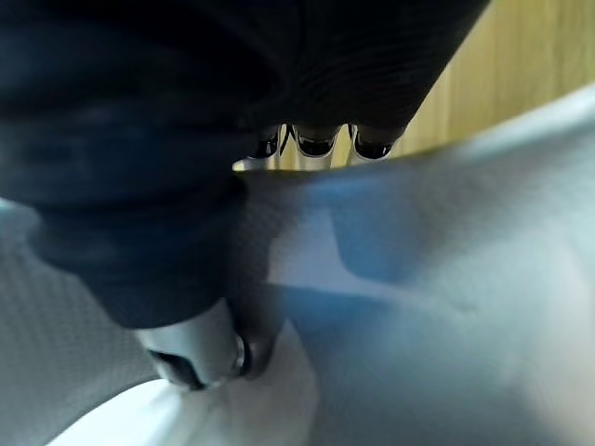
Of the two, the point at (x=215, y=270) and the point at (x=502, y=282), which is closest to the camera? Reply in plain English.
Comparing the point at (x=215, y=270) with the point at (x=502, y=282), the nearer to the camera is the point at (x=215, y=270).
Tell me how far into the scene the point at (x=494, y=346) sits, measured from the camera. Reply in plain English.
The depth at the point at (x=494, y=346) is 0.072 m.
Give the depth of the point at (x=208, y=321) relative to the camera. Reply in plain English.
The point at (x=208, y=321) has a depth from the camera of 0.067 m.
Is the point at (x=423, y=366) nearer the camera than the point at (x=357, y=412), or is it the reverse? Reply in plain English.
Between the point at (x=357, y=412) and the point at (x=423, y=366), the nearer to the camera turns out to be the point at (x=423, y=366).
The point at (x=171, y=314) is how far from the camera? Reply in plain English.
Seen from the camera, the point at (x=171, y=314) lies at a depth of 0.061 m.
